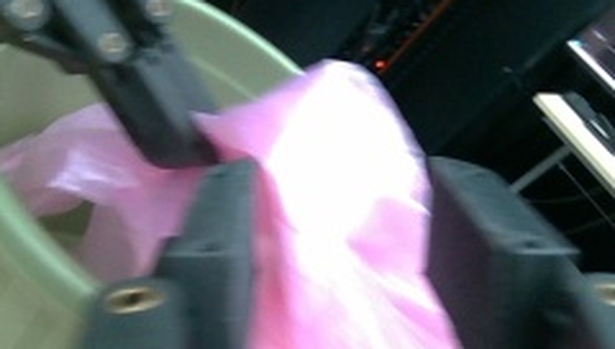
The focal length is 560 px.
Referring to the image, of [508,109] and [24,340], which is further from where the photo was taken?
[508,109]

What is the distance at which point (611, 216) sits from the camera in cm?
188.5

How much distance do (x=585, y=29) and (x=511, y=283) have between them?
6.056ft

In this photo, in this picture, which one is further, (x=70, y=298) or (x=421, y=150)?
(x=421, y=150)

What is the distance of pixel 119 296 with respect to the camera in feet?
0.22

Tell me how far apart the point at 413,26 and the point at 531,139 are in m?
0.60

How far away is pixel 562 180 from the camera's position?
1889 millimetres

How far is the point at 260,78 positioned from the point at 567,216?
74.36 inches

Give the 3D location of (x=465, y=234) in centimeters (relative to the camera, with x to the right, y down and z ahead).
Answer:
(2.4, 0.9, 8.6)

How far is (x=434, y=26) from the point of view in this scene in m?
2.01

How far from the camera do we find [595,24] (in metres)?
1.69

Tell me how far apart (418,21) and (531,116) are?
54.5cm

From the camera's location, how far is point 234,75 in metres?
0.33

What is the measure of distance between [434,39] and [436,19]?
9.7 cm

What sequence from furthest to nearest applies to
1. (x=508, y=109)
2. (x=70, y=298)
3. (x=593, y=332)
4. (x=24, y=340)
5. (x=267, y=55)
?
(x=508, y=109) > (x=267, y=55) > (x=24, y=340) > (x=70, y=298) > (x=593, y=332)

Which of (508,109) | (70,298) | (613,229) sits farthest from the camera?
(613,229)

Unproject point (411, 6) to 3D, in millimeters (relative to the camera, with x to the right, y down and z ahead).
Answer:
(378, -613, 2028)

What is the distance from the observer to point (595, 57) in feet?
5.61

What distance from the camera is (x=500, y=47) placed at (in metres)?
1.72

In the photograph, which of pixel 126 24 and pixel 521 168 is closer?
pixel 126 24

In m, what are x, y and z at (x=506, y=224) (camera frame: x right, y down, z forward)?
(0.029, 0.007, 0.081)

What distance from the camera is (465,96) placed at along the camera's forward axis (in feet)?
5.74
